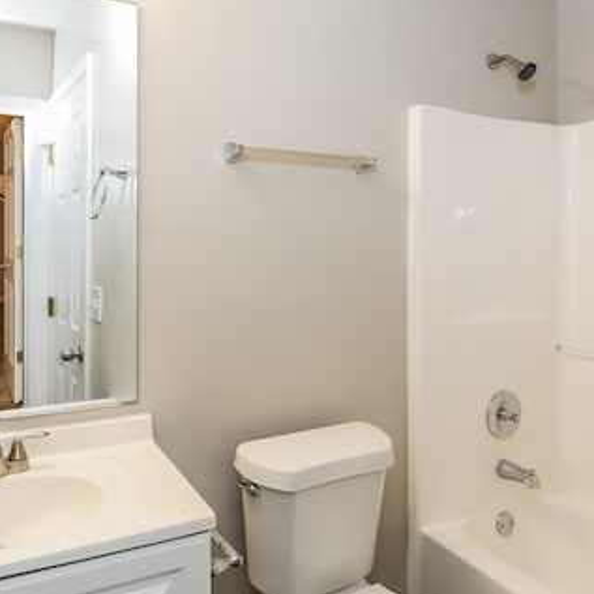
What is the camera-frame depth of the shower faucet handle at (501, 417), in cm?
200.2
